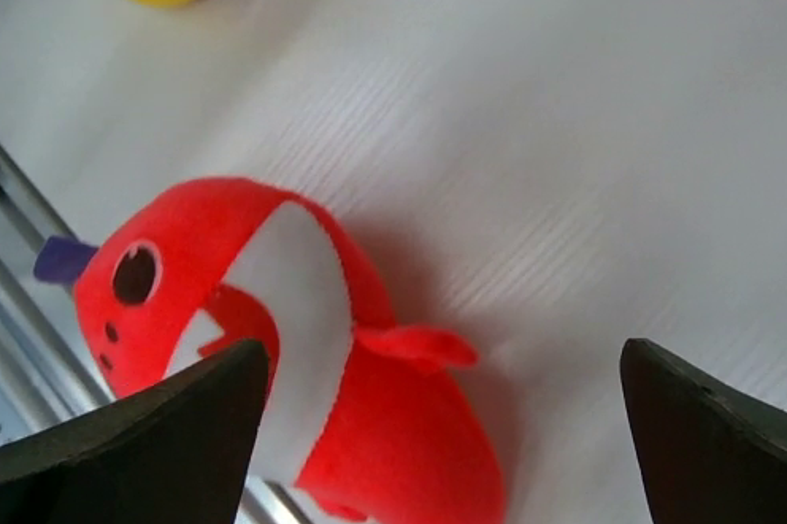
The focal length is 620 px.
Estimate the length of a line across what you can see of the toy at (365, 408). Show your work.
Physical span ≈ 18.2 cm
Edges: (121, 228), (504, 511)
Span in pixels = sqrt((504 - 121)^2 + (511 - 228)^2) = 476 px
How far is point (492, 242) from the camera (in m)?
0.282
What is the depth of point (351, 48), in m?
0.303
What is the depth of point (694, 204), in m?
0.260
